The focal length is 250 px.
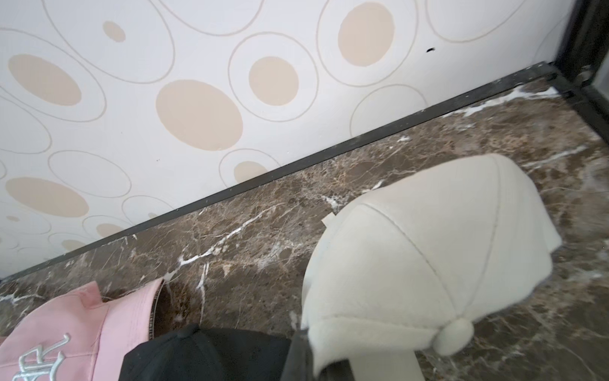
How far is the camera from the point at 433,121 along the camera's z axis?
288 mm

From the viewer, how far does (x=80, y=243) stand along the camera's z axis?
55.7cm

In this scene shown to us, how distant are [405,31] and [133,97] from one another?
320 mm

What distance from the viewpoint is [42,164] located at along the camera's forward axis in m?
0.395

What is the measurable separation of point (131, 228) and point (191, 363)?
408mm

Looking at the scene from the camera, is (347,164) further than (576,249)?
Yes

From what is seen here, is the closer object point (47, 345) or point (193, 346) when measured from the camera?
point (193, 346)

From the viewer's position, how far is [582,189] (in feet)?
0.627

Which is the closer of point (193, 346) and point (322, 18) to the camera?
point (193, 346)

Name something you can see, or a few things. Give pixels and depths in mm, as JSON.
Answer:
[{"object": "black corner post", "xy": [597, 40], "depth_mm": 237}]

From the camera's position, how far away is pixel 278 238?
1.016 feet

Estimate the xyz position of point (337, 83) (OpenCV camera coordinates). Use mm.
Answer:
(41, -119, 304)

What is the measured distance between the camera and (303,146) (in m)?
0.376

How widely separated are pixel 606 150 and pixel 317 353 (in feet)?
0.943

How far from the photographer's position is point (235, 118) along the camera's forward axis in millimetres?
342

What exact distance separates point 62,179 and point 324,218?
429 mm

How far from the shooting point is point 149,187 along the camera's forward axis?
1.449ft

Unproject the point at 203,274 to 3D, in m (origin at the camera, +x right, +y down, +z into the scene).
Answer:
(-0.132, 0.104, 0.336)
